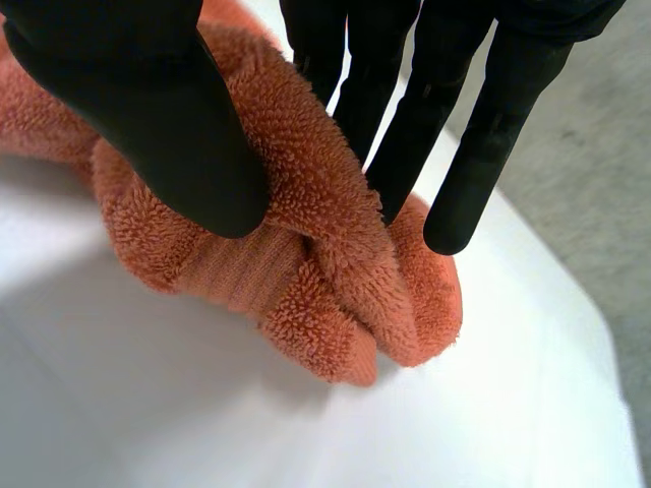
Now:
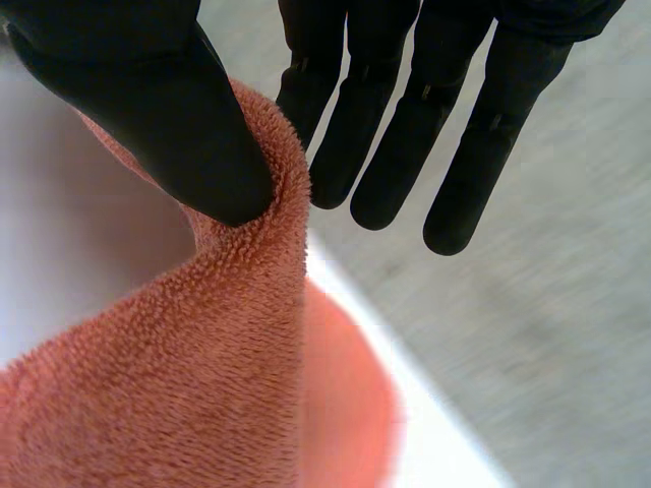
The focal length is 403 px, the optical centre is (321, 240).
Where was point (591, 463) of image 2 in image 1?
[624, 217]
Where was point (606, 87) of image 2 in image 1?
out of view
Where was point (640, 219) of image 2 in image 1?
out of view
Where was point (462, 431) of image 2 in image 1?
[502, 202]
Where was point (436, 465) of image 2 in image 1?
[490, 224]
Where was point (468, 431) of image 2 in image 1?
[507, 203]
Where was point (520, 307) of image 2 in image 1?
[583, 68]
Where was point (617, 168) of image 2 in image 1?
out of view
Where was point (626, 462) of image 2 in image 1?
out of view
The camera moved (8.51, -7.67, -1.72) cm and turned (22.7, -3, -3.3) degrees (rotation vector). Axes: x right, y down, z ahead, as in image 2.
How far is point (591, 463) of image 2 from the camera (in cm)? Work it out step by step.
In image 1: (624, 217)
Lens distortion: small
With the camera's turn undone = (624, 217) rotated by (-22.7, 3, 3.3) degrees = (678, 406)
Disparity in x = 678 - 591 = 87 px
Pixels from centre = 678 - 321 = 357 px
Depth = (focal length * move right - pixels from centre * move ahead) / disparity = (403 * 8.51 - 357 * (-1.72)) / 87 = (3429.53 - (-614.04)) / 87 = 4043.57 / 87 = 46.5 cm
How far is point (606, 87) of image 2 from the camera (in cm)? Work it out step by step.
In image 1: out of view, so can't triangulate
Depth by eye ~ 44.5 cm
